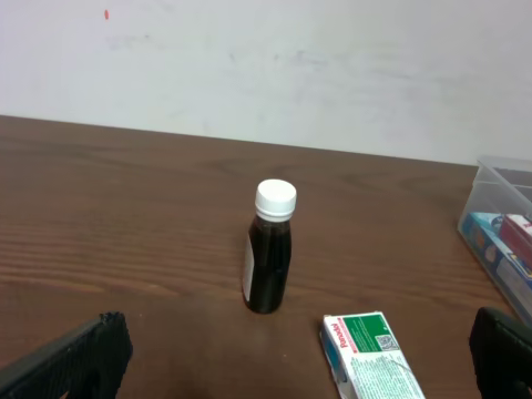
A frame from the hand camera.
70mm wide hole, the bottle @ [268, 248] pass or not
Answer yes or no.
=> Yes
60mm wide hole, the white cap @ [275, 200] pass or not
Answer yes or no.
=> Yes
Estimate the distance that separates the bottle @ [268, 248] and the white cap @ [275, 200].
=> 41mm
